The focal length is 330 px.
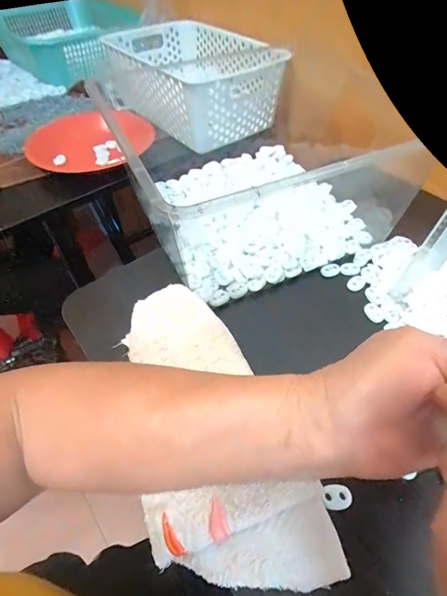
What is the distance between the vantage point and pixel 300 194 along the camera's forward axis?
452 mm

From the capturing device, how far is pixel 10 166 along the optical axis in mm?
502

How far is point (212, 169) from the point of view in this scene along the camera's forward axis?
512mm

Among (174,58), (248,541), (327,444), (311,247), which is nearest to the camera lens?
(327,444)

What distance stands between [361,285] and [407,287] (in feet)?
0.15

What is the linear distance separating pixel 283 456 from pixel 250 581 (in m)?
0.09

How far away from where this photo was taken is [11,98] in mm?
769

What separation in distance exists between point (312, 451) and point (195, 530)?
104 mm

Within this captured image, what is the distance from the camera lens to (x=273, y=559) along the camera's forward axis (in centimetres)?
20.6

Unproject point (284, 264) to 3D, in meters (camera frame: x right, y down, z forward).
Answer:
(0.068, -0.037, 0.370)

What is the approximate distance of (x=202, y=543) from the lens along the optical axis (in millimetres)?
212

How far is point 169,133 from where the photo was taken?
0.60m

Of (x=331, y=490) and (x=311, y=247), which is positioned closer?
(x=331, y=490)

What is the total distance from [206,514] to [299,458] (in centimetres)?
8.6

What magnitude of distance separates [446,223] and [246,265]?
0.624ft

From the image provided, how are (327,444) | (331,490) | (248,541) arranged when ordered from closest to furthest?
(327,444), (248,541), (331,490)

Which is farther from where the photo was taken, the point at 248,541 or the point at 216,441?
the point at 248,541

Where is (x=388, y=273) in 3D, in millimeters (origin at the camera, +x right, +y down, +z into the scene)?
(184, -28, 370)

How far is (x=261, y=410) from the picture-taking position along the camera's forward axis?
0.617ft

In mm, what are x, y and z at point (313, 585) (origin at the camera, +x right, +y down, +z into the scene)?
(55, 177, 205)

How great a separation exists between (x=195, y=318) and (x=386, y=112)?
609 millimetres

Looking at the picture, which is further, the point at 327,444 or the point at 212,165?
the point at 212,165

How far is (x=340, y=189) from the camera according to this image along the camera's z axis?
452mm
